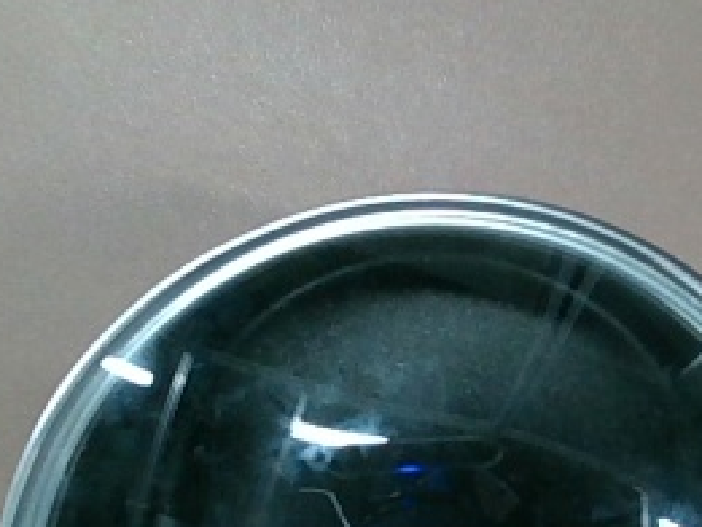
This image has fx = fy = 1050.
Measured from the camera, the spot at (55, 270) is 11.4 inches away.
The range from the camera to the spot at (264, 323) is 8.0 inches.
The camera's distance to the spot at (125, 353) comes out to 7.8 inches.
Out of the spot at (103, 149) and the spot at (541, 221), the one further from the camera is the spot at (103, 149).
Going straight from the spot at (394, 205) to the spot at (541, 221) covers 1.1 inches.
